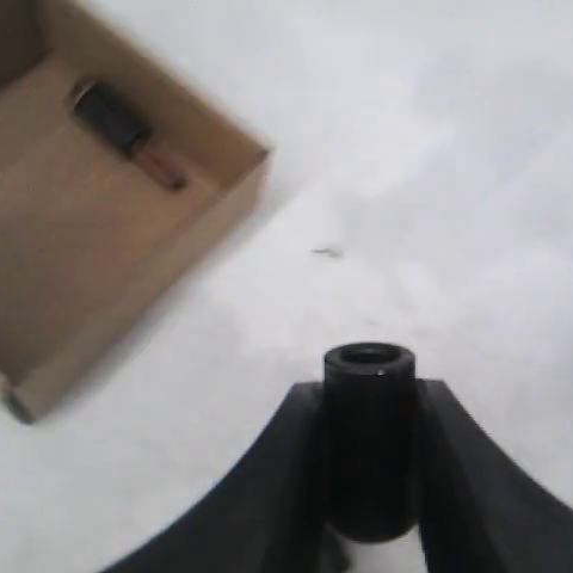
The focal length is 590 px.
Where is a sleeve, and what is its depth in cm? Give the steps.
Pixel: (369, 460)
Edge pixels: (370, 343), (370, 542)
Size in pixels = 542 - 343 = 199 px
Physical size ~ 3.6 cm
Depth = focal length * physical size / size in pixels = 590 * 3.6 / 199 = 10.7 cm
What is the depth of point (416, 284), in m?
0.387
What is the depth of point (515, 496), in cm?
7.6
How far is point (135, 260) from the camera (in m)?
0.320
